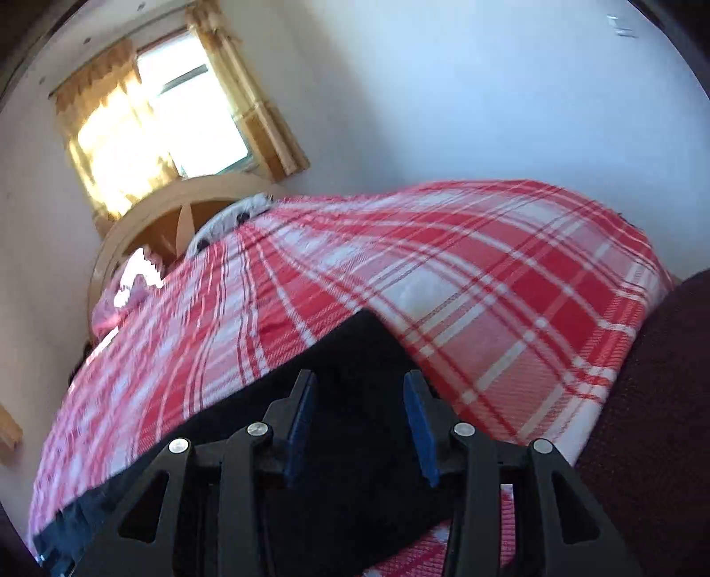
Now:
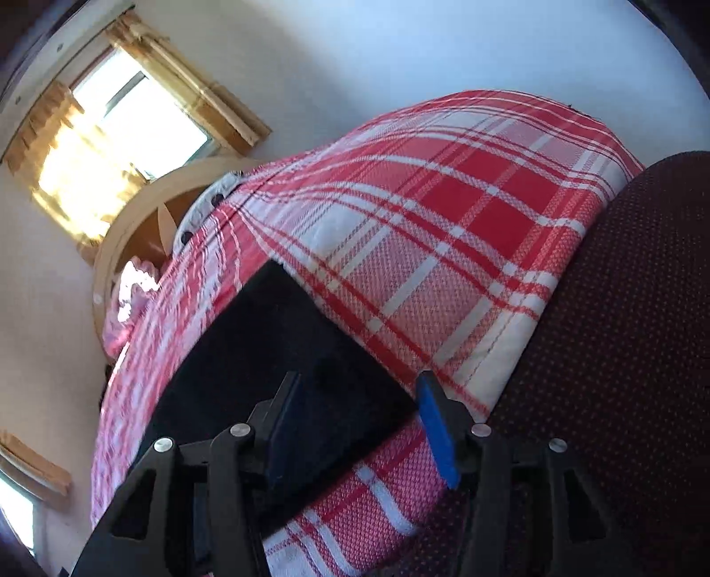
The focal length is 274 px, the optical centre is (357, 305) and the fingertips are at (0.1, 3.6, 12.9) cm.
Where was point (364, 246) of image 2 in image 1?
[459, 319]
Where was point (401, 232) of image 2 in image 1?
[494, 313]
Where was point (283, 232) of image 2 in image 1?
[357, 279]
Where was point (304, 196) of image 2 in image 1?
[372, 246]
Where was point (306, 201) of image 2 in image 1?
[379, 253]
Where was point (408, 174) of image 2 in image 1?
[496, 257]
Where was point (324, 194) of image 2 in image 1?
[404, 252]
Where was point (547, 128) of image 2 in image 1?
[605, 236]
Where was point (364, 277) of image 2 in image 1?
[459, 349]
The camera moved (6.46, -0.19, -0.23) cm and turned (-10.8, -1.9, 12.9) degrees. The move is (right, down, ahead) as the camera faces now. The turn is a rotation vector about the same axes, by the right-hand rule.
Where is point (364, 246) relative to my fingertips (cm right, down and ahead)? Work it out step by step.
Same point in image 1: (459, 319)
Lens distortion: small
Corrected for the turn = (459, 319) rotated by (10.8, 1.9, -12.9) degrees = (466, 242)
Shift in x = 466 - 364 = 102 px
Pixels from centre = 466 - 357 = 109 px
Depth = (focal length * move right - pixels from centre * move ahead) / shift = (274 * 6.46 - 109 * (-0.23)) / 102 = (1770.04 - (-25.07)) / 102 = 1795.11 / 102 = 17.6 cm
Right of the camera = (x - centre x) * depth / focal length = (364 - 357) * 17.6 / 274 = 0.4 cm
Down from the camera = (y - centre y) * depth / focal length = (246 - 305) * 17.6 / 274 = -3.8 cm
From the fingertips = (right, down, depth) - fingertips = (0.4, -3.8, 17.6) - (0.1, 3.6, 12.9) = (0.3, -7.4, 4.7) cm
Between the fingers? no
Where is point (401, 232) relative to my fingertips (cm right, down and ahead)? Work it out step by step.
Same point in image 1: (494, 313)
Lens distortion: too large to triangulate
Depth: about 16.0 cm
Right of the camera = (x - centre x) * depth / focal length = (401 - 357) * 16.0 / 274 = 2.6 cm
Down from the camera = (y - centre y) * depth / focal length = (232 - 305) * 16.0 / 274 = -4.3 cm
From the fingertips = (right, down, depth) - fingertips = (2.6, -4.3, 16.0) - (0.1, 3.6, 12.9) = (2.5, -7.9, 3.1) cm
Between the fingers? no
